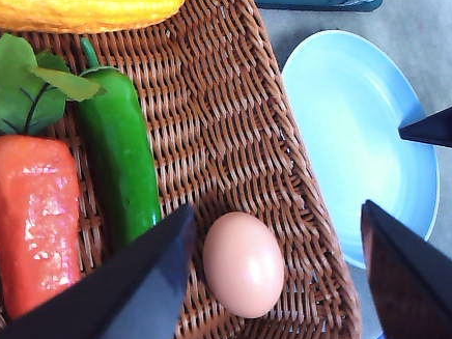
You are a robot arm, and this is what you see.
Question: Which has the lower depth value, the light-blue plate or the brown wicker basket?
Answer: The brown wicker basket.

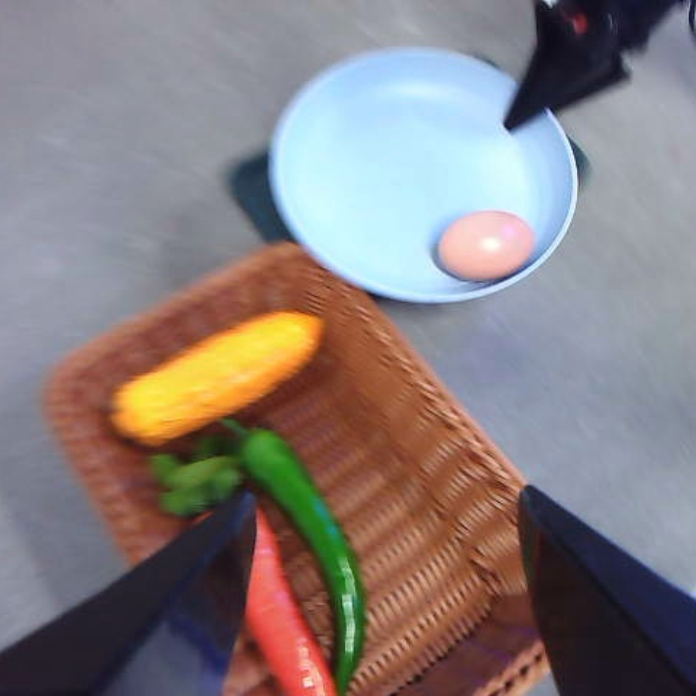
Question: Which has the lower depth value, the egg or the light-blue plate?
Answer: The egg.

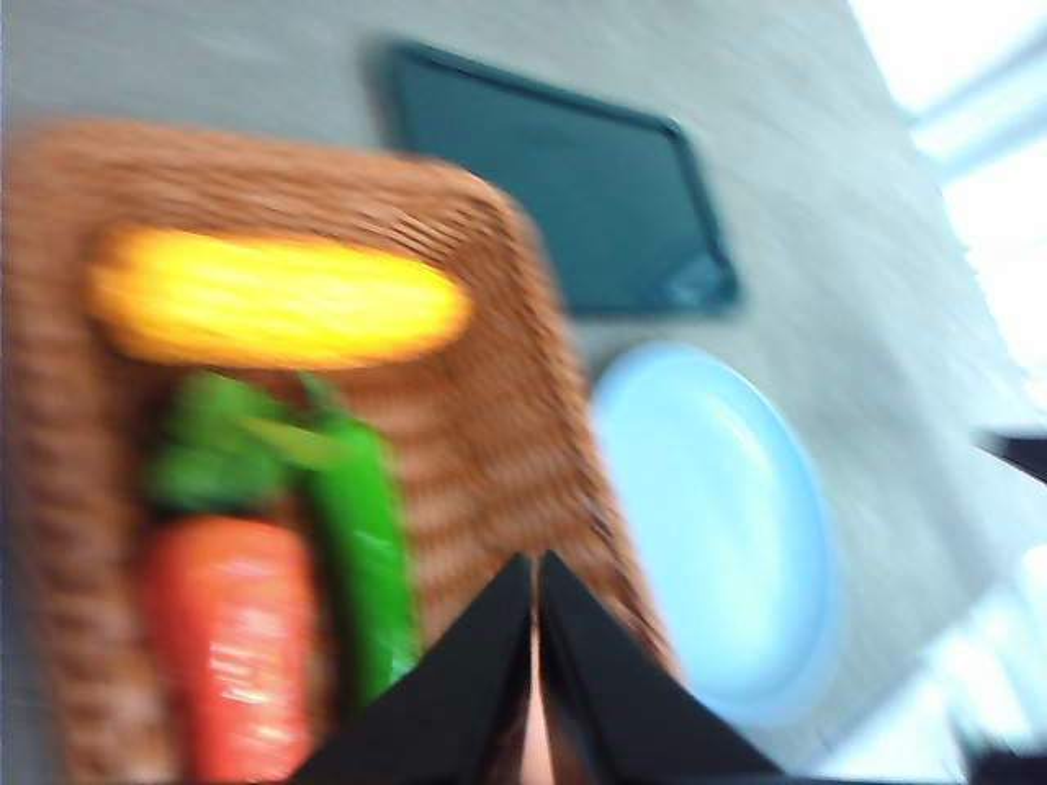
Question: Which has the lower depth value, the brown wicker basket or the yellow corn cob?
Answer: The yellow corn cob.

